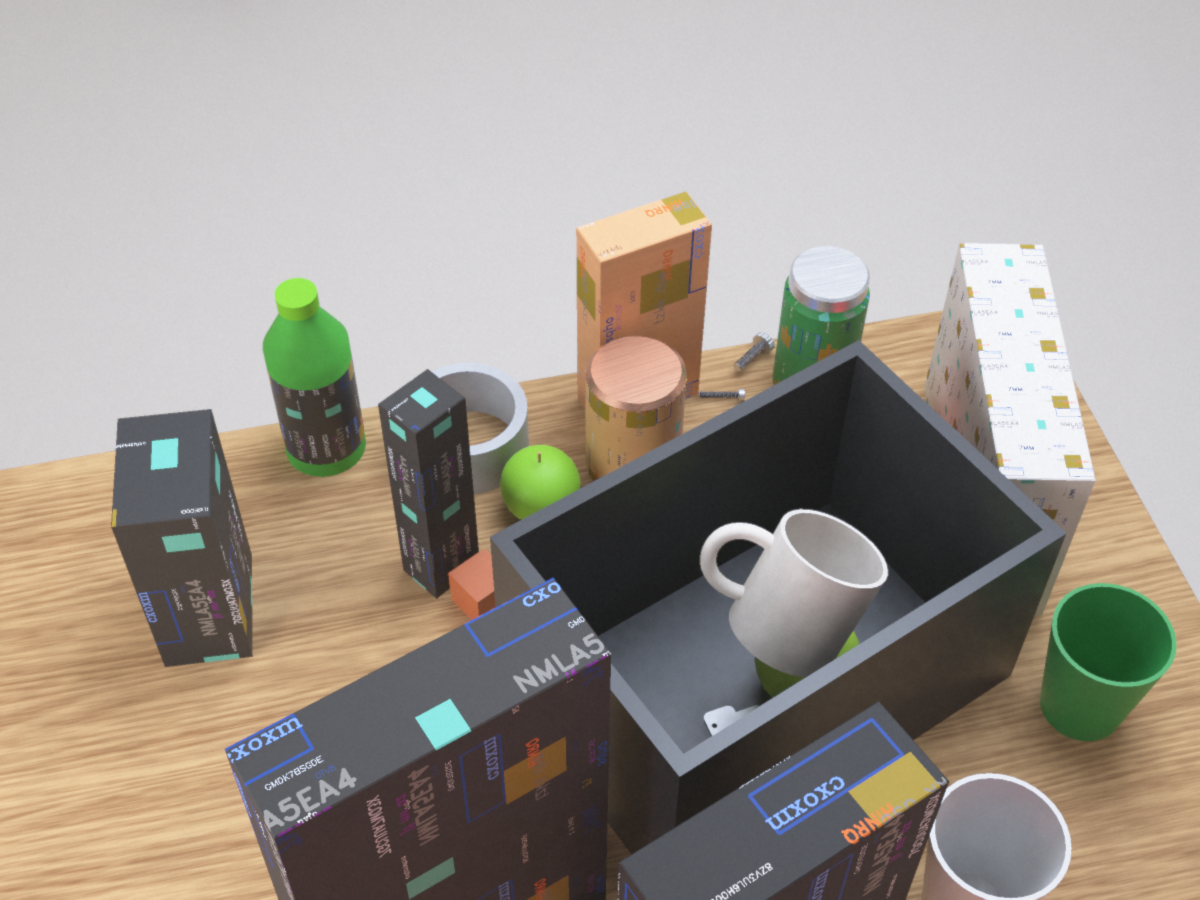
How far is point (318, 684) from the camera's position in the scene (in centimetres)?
112.5

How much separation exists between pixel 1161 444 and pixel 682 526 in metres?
1.236

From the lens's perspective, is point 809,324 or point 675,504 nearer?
point 675,504

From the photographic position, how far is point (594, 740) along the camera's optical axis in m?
0.853

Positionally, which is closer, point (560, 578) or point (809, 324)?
point (560, 578)

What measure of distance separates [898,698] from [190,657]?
490mm

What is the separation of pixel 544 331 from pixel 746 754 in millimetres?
1382

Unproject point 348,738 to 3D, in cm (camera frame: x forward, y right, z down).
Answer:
(76.5, -12.0, 13.8)

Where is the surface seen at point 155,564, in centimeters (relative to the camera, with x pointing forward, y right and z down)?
(104.0, -28.9, 7.4)

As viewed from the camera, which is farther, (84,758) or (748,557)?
(748,557)

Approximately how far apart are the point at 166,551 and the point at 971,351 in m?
0.569

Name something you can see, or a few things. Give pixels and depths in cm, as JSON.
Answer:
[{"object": "box", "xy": [644, 281], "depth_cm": 116.6}]

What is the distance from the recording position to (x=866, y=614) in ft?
3.812

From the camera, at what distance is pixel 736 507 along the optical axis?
1142 mm

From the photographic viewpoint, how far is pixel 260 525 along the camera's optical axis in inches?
47.76

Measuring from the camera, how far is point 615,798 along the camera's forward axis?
40.13 inches

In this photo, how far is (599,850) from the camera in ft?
3.154

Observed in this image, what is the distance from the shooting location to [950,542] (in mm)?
1103
